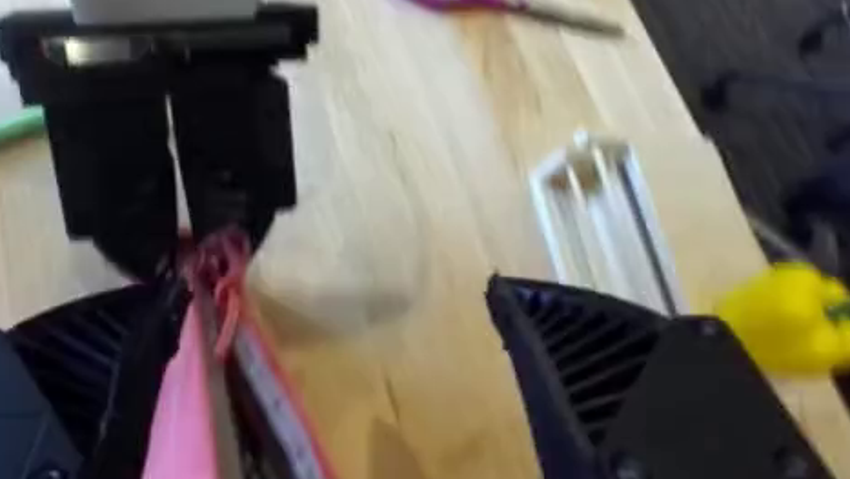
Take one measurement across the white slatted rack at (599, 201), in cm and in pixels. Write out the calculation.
Actual size ≈ 6.6 cm
Edges: (546, 247), (652, 214)
Size in the image = √((652 - 546)² + (247 - 214)²) = 111 px
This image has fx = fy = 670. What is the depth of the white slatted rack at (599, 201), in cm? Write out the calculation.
Depth = focal length × actual size / size in the image = 670 × 6.6 / 111 = 39.8 cm
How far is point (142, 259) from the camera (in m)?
0.263
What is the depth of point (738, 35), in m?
2.066
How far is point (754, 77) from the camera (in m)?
1.892
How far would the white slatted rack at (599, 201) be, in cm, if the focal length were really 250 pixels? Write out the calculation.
Depth = focal length × actual size / size in the image = 250 × 6.6 / 111 = 14.9 cm
